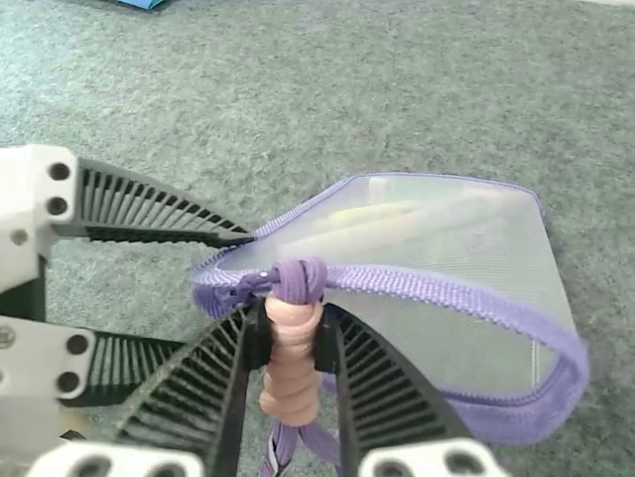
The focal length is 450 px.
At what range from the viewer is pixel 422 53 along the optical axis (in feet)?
1.347

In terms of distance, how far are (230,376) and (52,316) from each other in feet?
0.858

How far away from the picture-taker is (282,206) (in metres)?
0.329

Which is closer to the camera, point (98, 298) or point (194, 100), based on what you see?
point (98, 298)

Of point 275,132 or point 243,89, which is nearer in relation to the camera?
point 275,132

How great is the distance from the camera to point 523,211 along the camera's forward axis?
27.8cm

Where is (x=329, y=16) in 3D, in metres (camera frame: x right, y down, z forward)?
(0.002, -0.229, 0.462)

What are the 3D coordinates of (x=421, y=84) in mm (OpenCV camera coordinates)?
(81, -133, 386)

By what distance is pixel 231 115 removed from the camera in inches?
15.49

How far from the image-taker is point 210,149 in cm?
37.2

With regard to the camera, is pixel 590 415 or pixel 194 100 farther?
pixel 194 100

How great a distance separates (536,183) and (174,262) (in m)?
0.259

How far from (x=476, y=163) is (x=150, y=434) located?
0.989 feet

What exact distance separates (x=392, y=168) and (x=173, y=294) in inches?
7.12

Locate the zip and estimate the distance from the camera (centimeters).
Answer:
(446, 294), 12.8 centimeters

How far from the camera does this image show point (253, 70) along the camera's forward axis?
16.77 inches

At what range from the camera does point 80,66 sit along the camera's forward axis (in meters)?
0.466

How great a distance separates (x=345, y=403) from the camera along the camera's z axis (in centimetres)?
9.1
